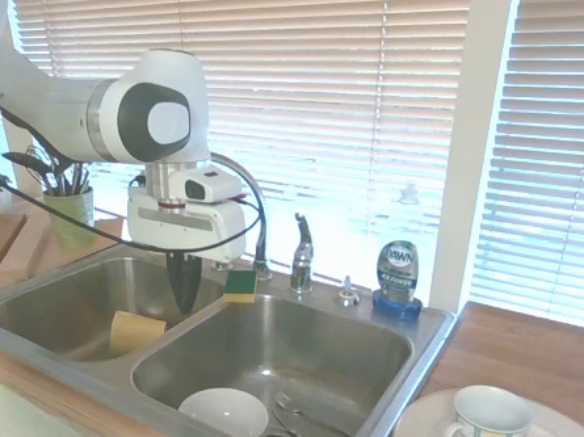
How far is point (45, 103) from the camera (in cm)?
58.5
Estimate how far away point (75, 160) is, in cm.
63.3
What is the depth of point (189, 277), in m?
0.723
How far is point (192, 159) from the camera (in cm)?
64.7
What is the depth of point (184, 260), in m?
0.717
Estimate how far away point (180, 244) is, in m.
0.702
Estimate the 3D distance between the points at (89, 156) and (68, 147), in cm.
2.7
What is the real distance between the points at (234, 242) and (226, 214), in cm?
3.7
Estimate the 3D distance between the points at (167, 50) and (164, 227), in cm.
22.4
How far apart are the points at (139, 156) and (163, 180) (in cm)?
8.5
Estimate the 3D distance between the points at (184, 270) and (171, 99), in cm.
24.1
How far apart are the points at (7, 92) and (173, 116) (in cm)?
17.3
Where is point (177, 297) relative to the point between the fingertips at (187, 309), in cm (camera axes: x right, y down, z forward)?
-1.2, -1.8, -1.2
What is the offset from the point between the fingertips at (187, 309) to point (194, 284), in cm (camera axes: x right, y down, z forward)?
1.4, -3.7, -2.3
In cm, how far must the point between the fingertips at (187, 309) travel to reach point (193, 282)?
4.8
